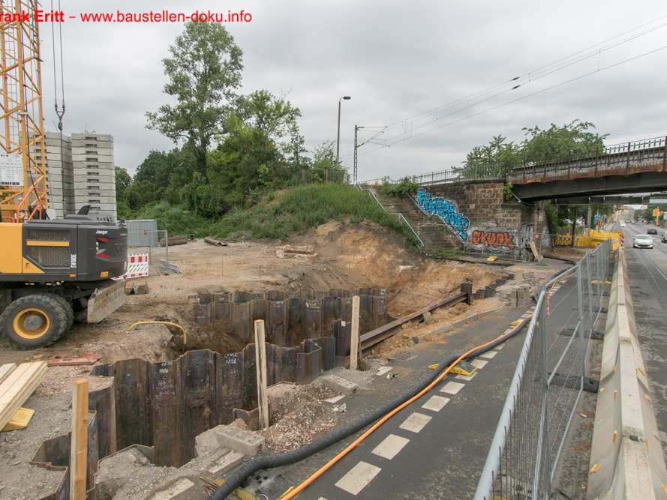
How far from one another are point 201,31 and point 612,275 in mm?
38578

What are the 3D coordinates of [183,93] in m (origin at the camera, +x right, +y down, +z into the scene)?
(-14.51, -15.18, 35.67)

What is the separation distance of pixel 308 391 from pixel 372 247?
53.8 feet

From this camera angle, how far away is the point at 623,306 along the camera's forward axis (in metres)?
7.98

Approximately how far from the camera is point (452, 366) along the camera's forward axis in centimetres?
606

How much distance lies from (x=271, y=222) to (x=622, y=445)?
75.8ft

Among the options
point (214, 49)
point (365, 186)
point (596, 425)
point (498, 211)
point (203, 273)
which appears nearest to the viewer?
point (596, 425)

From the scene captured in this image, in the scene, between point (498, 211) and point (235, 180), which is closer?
point (498, 211)

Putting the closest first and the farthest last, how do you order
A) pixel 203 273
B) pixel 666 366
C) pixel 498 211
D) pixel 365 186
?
pixel 666 366, pixel 203 273, pixel 498 211, pixel 365 186

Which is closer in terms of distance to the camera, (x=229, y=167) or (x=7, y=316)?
(x=7, y=316)

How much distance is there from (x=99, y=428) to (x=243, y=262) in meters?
12.9

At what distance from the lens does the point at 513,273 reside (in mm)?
15906

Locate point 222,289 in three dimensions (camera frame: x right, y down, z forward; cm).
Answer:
(-373, 133, 1239)

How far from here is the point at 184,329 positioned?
27.1 feet

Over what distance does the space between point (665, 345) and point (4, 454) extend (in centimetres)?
1130

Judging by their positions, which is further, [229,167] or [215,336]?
[229,167]

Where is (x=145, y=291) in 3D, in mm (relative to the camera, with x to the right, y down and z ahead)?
(-5917, 1293, 11588)

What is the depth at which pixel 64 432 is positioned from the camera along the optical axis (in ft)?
14.3

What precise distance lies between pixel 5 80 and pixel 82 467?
60.7ft

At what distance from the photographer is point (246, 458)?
13.0 ft

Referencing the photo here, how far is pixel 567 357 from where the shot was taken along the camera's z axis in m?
6.38

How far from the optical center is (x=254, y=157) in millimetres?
32366

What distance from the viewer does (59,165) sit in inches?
666
